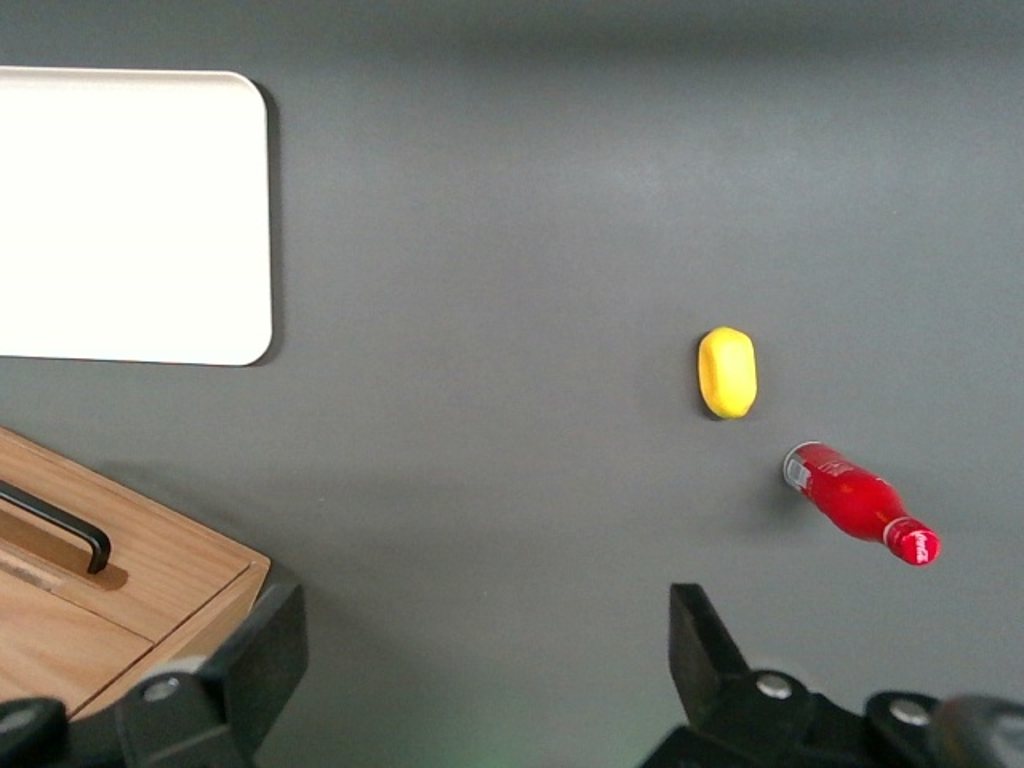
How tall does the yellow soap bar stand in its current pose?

48 mm.

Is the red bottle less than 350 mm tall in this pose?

Yes.

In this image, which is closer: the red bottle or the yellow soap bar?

The red bottle.

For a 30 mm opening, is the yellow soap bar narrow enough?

No.

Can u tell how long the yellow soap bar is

80 mm.

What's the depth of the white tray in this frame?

567 mm.

